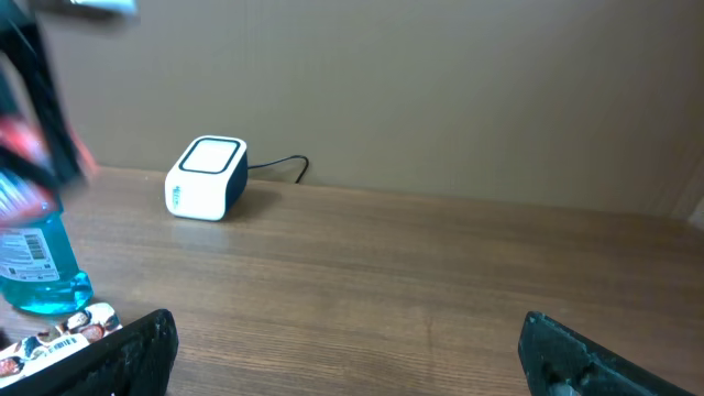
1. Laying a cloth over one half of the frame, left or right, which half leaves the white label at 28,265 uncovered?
right
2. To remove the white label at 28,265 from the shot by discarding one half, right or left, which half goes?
left
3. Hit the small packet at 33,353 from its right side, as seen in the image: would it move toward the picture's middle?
no
